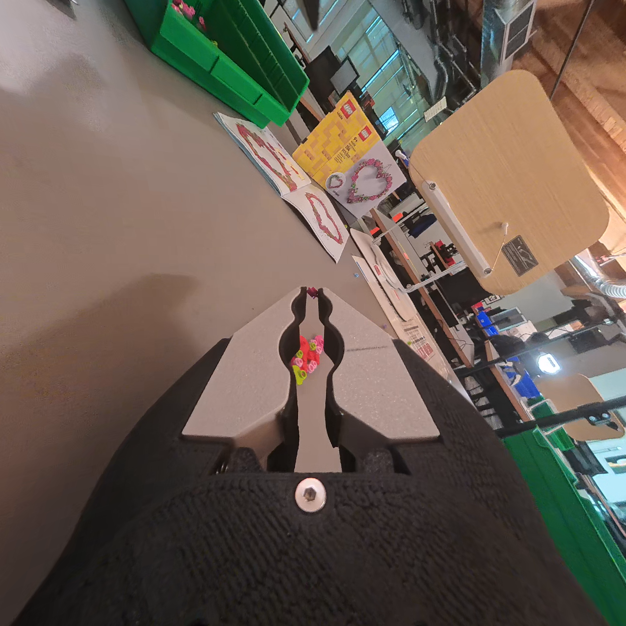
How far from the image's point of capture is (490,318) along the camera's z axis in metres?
3.336

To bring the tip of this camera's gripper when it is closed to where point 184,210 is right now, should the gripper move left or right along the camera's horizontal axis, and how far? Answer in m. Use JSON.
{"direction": "left", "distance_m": 0.101}

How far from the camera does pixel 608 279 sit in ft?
16.319

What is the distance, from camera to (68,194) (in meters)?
0.144

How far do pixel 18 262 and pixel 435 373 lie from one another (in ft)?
0.568

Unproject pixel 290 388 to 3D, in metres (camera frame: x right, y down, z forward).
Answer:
(-0.007, 0.022, 0.078)

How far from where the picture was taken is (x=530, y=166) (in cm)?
46.3

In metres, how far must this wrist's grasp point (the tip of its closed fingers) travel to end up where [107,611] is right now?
0.132

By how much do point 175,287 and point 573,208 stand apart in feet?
2.160

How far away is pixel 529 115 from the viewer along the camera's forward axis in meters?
0.445

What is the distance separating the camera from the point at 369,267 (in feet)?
1.722

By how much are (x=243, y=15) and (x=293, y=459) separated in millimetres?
668

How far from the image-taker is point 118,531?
0.049 m

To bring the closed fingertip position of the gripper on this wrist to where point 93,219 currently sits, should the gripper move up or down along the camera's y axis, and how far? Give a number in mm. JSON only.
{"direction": "up", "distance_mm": 39}

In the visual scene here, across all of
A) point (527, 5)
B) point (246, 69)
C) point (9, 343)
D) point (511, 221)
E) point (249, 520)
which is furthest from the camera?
point (527, 5)

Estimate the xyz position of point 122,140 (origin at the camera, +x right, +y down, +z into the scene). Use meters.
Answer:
(-0.141, -0.128, 0.194)

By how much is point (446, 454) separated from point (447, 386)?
22mm

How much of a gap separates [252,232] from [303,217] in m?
0.150

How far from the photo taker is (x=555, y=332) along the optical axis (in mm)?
4394

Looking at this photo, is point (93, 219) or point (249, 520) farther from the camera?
point (93, 219)

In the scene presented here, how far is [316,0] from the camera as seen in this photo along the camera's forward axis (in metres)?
0.199

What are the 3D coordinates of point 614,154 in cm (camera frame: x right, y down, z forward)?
(447.1, -236.0, 390.0)

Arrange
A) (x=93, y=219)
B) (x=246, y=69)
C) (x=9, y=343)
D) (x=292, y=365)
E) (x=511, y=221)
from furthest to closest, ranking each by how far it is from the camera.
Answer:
(x=511, y=221), (x=246, y=69), (x=292, y=365), (x=93, y=219), (x=9, y=343)

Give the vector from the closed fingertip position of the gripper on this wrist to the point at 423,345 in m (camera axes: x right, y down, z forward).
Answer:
(0.229, 0.080, 0.389)

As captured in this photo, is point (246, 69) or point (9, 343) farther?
point (246, 69)

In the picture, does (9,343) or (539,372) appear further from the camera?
(539,372)
